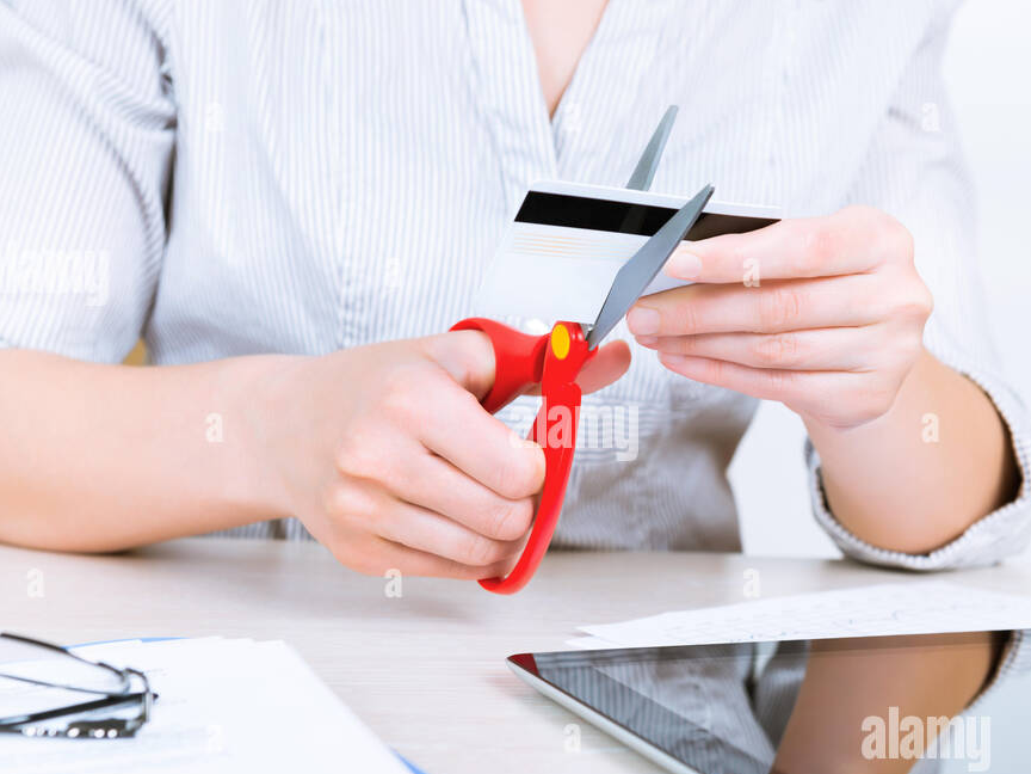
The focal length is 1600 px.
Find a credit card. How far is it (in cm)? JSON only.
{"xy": [587, 247], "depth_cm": 42.0}
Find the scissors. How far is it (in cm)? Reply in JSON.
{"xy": [572, 358], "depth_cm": 45.9}
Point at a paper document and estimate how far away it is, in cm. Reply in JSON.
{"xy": [882, 616], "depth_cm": 51.6}
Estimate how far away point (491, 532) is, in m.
0.47
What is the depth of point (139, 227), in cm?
65.5
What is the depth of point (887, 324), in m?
0.49
